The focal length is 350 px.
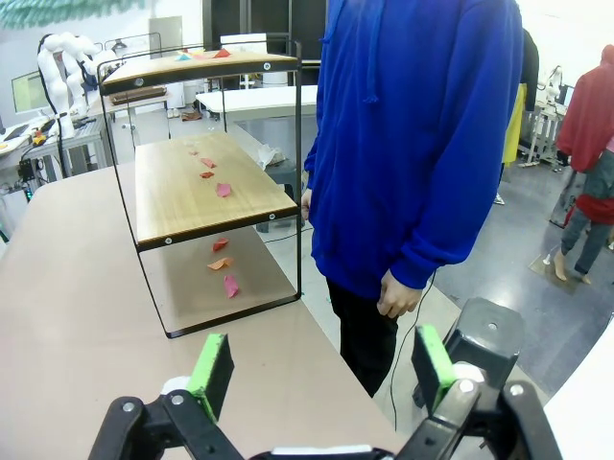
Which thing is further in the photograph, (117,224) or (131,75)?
(117,224)

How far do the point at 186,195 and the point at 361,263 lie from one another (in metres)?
0.364

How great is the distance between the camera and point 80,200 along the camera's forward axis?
80.6cm

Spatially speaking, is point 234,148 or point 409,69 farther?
point 234,148

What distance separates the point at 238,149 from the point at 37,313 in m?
0.474

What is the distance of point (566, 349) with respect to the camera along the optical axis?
1.348 meters

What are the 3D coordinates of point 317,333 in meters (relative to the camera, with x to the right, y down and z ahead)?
(0.013, 0.133, 0.465)

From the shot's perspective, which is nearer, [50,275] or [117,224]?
[50,275]

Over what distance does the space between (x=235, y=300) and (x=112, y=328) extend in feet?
0.652

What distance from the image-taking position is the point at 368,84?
1.578 feet

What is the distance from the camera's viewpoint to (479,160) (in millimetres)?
437

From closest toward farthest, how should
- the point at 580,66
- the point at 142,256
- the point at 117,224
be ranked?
the point at 142,256 < the point at 117,224 < the point at 580,66

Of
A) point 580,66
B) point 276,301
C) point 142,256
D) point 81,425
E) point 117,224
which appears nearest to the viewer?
point 81,425

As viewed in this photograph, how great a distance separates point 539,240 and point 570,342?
1.068 meters

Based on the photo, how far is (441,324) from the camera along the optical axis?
1584mm

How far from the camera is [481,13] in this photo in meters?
0.345

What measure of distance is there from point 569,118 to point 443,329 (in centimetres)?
145.8

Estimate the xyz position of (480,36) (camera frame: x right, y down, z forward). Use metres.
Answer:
(0.229, -0.267, 0.362)

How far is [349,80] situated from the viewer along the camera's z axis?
1.748 feet

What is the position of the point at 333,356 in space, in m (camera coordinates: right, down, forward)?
(0.034, 0.155, 0.431)

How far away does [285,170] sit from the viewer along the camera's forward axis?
220.8 cm

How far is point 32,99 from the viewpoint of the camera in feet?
6.697

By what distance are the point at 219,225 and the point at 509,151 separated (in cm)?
293.9
